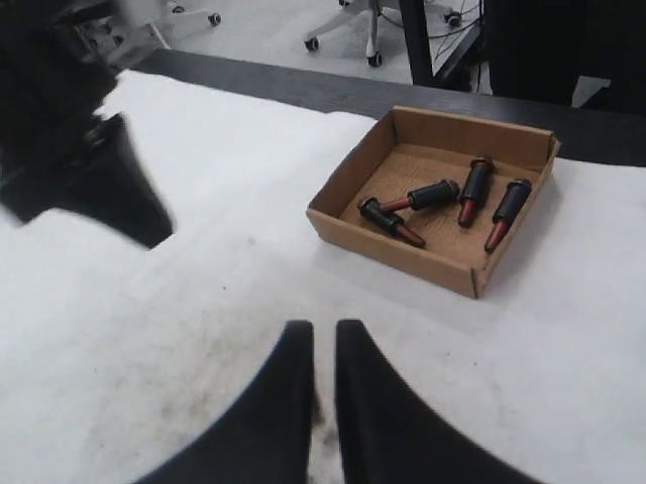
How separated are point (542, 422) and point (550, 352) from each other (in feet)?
0.156

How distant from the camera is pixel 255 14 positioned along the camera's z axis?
8.238 feet

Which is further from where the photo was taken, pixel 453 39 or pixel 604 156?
pixel 453 39

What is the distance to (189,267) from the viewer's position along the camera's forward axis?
0.467 metres

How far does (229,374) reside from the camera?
37.8 centimetres

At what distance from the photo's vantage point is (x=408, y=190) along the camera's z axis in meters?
0.458

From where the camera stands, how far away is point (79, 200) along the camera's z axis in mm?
264

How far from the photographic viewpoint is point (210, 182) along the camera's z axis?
55.1 cm

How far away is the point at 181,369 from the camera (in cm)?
39.2

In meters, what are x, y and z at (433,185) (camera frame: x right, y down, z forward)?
(0.096, -0.029, 0.428)

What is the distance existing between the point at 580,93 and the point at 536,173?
1.238 m

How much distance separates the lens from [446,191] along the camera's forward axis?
0.422m

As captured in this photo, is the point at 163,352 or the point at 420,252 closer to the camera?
the point at 420,252

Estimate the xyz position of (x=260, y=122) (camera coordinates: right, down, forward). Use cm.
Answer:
(-7.6, -11.8, 60.5)

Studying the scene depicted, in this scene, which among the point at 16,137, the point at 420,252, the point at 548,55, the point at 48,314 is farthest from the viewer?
the point at 548,55

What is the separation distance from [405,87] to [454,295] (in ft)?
0.967

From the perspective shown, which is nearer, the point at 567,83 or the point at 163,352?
the point at 163,352

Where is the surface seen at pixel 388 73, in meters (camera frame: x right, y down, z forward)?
(0.242, -0.543, 1.846)

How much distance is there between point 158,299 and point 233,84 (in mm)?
357

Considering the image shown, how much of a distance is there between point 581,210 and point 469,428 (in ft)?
0.647

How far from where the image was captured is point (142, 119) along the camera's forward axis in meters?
0.691

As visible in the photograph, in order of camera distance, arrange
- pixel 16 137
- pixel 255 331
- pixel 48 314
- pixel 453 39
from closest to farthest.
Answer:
pixel 16 137 → pixel 255 331 → pixel 48 314 → pixel 453 39

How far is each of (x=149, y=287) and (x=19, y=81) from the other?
272mm
